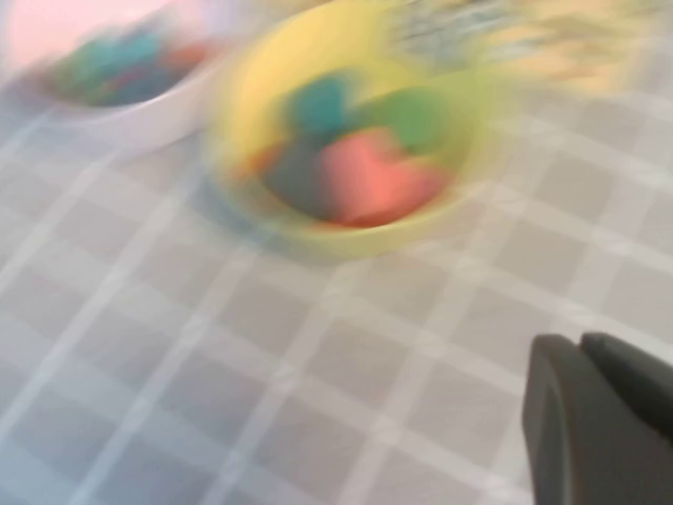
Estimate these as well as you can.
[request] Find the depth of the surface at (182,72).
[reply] About 32.0 cm.
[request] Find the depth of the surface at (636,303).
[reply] About 27.2 cm.
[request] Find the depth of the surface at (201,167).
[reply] About 31.5 cm.
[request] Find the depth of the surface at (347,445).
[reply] About 25.4 cm.
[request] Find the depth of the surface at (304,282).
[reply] About 28.6 cm.
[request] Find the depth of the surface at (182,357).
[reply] About 27.4 cm.
